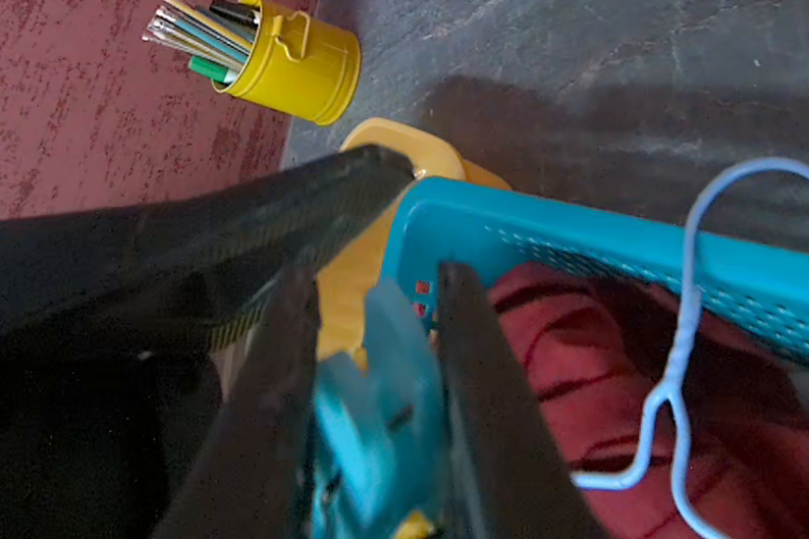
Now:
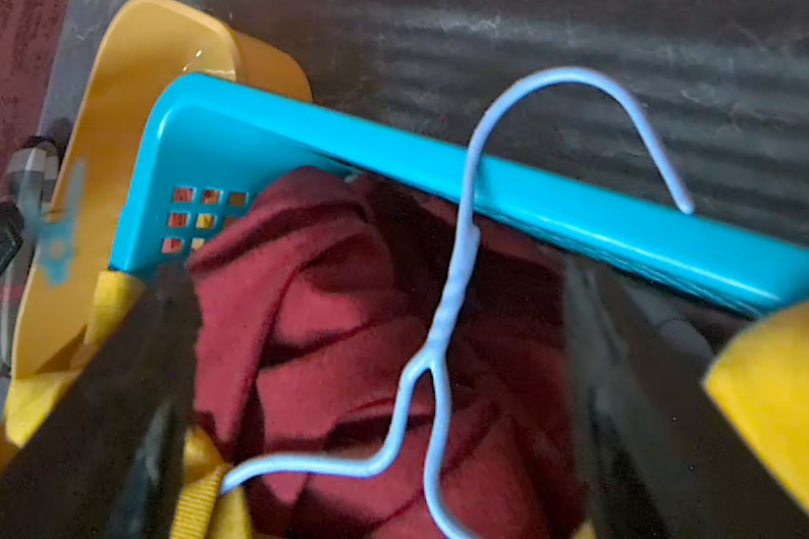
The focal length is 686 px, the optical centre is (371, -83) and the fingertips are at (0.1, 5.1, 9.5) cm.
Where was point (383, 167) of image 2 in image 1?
[608, 251]
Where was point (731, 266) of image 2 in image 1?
out of view
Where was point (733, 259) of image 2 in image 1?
out of view
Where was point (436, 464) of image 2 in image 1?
[683, 485]
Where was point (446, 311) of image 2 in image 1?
[679, 352]
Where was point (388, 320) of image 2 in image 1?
[624, 374]
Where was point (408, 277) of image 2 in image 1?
[635, 354]
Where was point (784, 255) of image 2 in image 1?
out of view
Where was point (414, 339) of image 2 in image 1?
[649, 384]
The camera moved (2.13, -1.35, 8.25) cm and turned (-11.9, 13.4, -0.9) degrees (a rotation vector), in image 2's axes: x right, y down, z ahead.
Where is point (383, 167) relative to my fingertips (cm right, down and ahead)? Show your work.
Same point in image 1: (608, 251)
Lens distortion: small, but non-square pixels can throw off triangulation
Estimated depth ≈ 22.1 cm
Right of the camera ≈ 0.4 cm
Down from the camera ≈ 7.5 cm
Offset = (right, down, depth) − fingertips = (0.4, 7.5, 22.1) − (0.1, 5.1, 9.5) = (0.3, 2.4, 12.6) cm
Between the fingers? no
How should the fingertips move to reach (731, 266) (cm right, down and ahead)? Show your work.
Same point in image 1: out of view, so can't triangulate
Estimated depth ≈ 15.1 cm
Right of the camera ≈ 7.9 cm
Down from the camera ≈ 7.2 cm
Offset = (right, down, depth) − fingertips = (7.9, 7.2, 15.1) − (0.1, 5.1, 9.5) = (7.8, 2.1, 5.6) cm
Between the fingers? no
